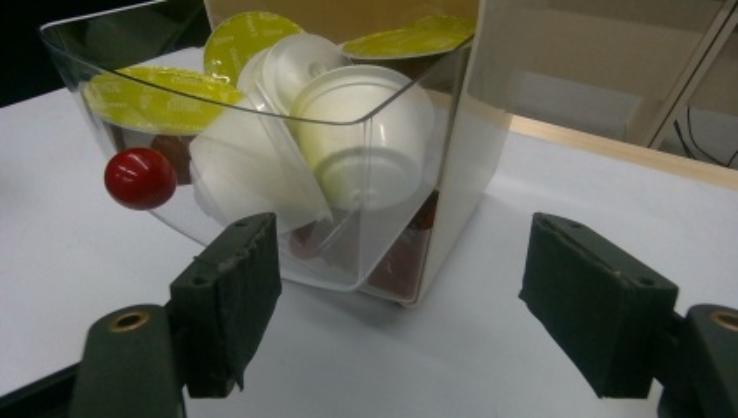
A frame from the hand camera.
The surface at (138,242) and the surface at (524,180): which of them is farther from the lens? The surface at (524,180)
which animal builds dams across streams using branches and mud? Beavers build dams from branches and mud.
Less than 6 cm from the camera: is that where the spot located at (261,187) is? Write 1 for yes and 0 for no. 0
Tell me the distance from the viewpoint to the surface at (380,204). 12.3 cm
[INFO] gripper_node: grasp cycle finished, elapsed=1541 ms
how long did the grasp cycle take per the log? The grasp cycle took 1541 ms.
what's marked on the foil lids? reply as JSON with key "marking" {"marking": "small printed text"}
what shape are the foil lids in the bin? Round, flat discs
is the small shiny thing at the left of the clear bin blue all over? No, it's red.
